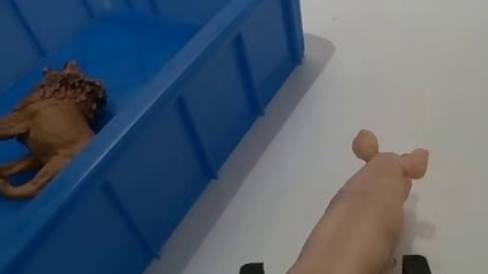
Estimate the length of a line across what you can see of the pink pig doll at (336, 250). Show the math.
Real size ~ 3.0 cm
Opposite edges: (306, 238), (386, 271)
Size in pixels = sqrt((386 - 306)**2 + (271 - 238)**2) = 87 px
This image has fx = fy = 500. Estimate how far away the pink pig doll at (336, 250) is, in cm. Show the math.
Depth = focal length * real size / size in pixels = 500 * 3.0 / 87 = 17.2 cm
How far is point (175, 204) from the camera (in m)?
0.22
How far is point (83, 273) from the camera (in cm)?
17.9
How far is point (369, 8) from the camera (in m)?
0.34
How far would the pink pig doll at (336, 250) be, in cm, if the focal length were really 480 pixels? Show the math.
Depth = focal length * real size / size in pixels = 480 * 3.0 / 87 = 16.6 cm
